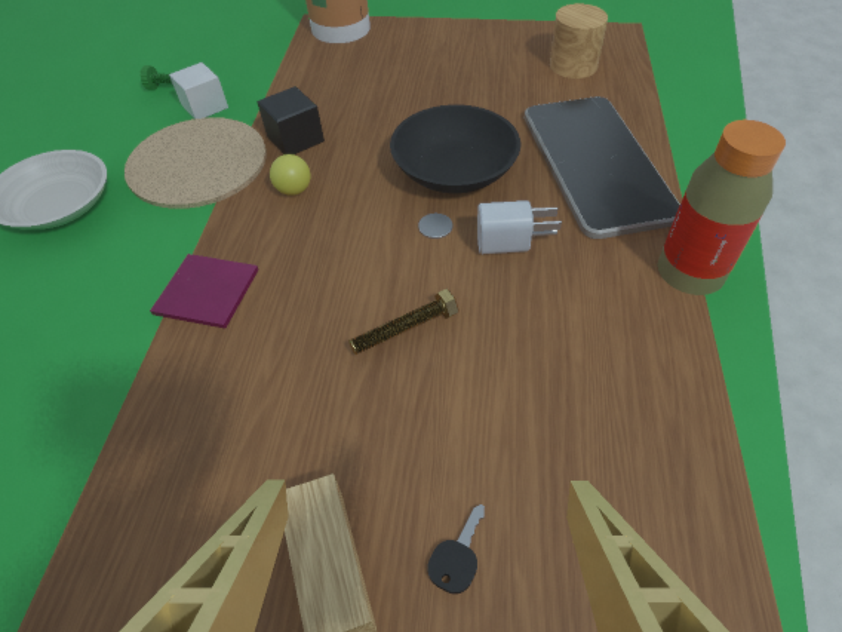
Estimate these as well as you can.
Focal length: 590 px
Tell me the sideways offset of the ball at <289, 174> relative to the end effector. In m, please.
0.096 left
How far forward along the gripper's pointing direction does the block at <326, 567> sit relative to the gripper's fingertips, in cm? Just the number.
9.2
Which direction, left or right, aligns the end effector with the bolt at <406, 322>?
left
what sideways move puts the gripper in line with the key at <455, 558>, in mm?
11 right
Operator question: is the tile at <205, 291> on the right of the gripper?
nope
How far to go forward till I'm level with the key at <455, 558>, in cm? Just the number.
10.9
